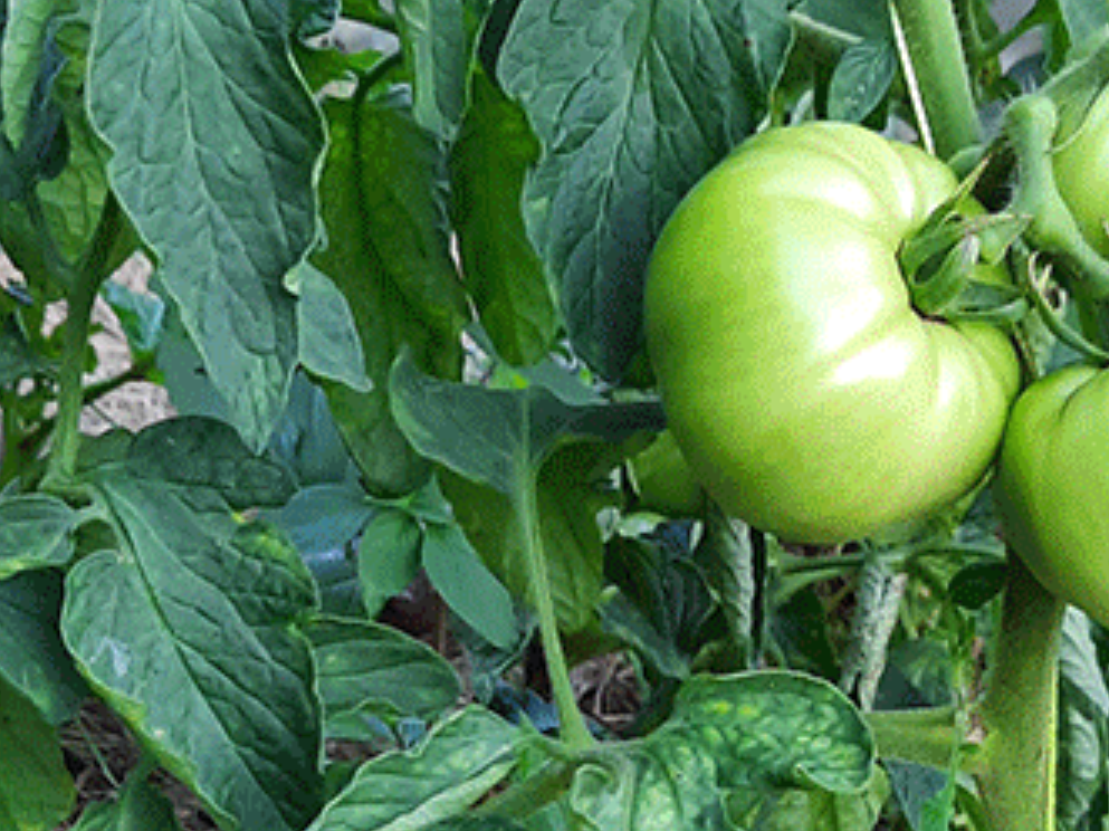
1. 50 mm: is the large green tomato near (819, 343) wider than that?
a: No b: Yes
b: Yes
2. What's the camera's distance to the large green tomato near (819, 343)?
a: 685 mm b: 432 mm
a: 685 mm
